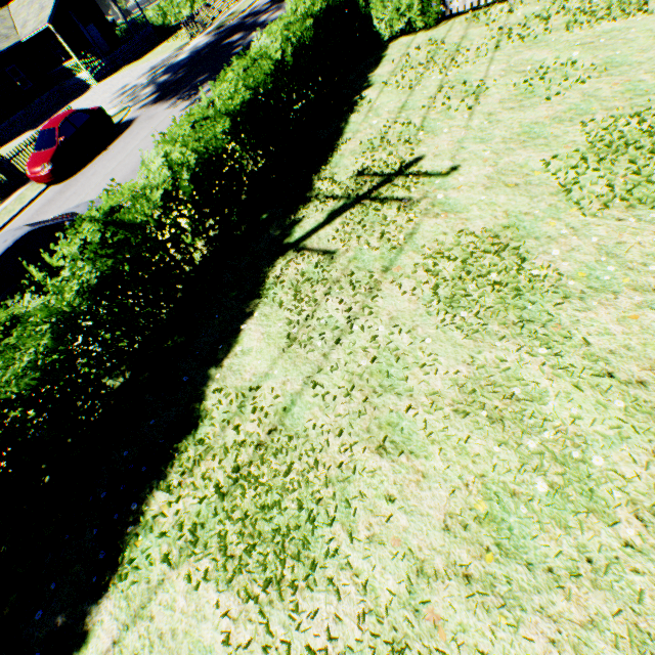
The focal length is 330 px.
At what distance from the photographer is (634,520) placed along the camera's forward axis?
9.07ft

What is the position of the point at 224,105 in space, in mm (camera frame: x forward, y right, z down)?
(6590, -2070, -4458)

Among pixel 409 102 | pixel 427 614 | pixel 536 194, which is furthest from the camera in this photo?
pixel 409 102

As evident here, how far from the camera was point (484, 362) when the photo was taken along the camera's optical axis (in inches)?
155

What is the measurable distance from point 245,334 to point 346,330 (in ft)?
5.97

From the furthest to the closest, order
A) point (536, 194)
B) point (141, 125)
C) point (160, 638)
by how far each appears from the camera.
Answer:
point (141, 125)
point (536, 194)
point (160, 638)

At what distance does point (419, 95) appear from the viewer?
27.1 feet

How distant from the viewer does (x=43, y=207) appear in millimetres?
13742

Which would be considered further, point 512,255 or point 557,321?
point 512,255

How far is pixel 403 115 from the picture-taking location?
25.6 ft

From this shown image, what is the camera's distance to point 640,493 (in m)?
2.83

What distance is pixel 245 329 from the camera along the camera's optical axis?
5.62 m

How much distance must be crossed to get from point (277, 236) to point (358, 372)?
3.76 m

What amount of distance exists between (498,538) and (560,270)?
3.31 m

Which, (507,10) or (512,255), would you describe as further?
(507,10)

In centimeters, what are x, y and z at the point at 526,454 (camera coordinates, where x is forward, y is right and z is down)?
(323, 196, 126)

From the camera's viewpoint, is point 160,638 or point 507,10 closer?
point 160,638

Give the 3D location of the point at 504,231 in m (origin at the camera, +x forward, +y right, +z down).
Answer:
(4.94, 2.66, -1.44)

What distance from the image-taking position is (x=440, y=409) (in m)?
3.79

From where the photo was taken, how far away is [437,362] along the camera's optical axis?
4.12m

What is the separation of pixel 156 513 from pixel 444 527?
3.56 m

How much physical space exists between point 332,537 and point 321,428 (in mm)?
1183

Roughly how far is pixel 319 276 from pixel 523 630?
4.76 meters
